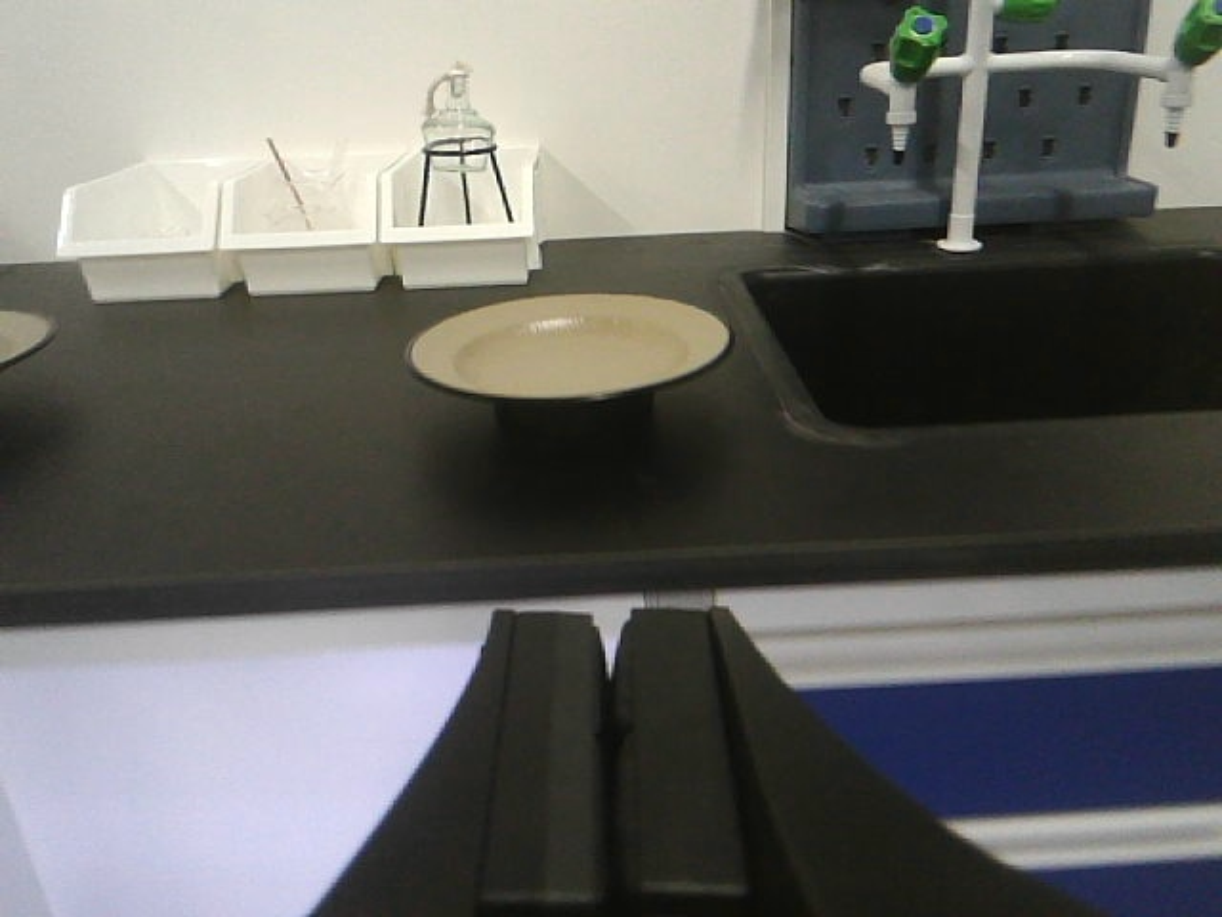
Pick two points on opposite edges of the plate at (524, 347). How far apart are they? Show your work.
Real span ~ 21.5 cm
Edge pixels: (407, 347), (724, 347)
Apparent span = 724 - 407 = 317 px
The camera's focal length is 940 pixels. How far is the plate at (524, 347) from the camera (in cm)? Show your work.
Distance = focal length * real span / apparent span = 940 * 21.5 / 317 = 63.8 cm
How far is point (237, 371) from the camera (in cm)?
76.5
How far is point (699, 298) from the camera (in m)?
0.912
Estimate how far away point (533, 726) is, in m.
0.097
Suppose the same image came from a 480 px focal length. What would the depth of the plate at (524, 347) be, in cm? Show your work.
Distance = focal length * real span / apparent span = 480 * 21.5 / 317 = 32.6 cm
